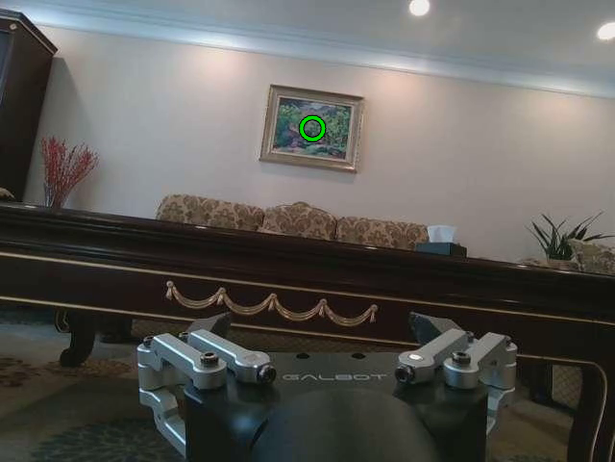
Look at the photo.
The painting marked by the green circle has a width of 0.8 m.
